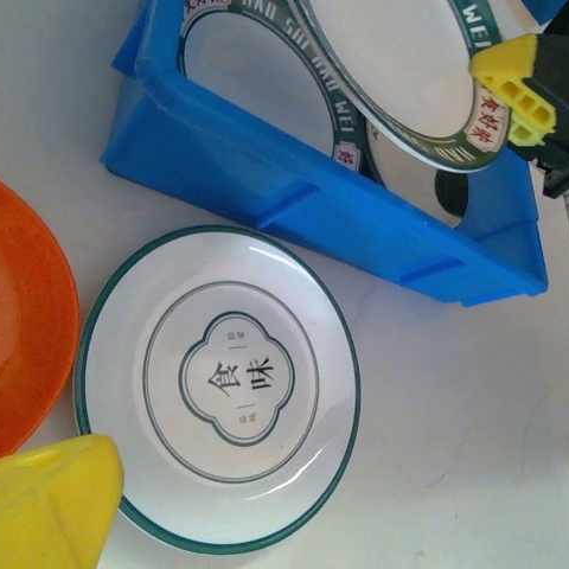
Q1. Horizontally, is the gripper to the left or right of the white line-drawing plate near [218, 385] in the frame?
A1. Right.

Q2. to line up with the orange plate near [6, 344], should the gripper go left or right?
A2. Left.

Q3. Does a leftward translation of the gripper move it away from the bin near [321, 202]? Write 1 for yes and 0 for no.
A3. 0

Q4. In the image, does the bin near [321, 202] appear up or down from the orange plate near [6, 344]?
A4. Up.

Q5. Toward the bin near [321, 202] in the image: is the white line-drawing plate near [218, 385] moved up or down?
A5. Up.

